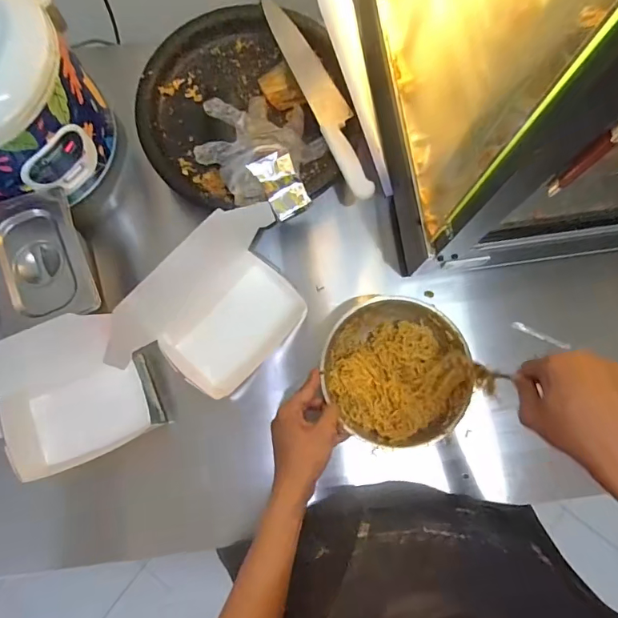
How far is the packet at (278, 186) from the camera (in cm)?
61.2
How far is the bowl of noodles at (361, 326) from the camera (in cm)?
59.5
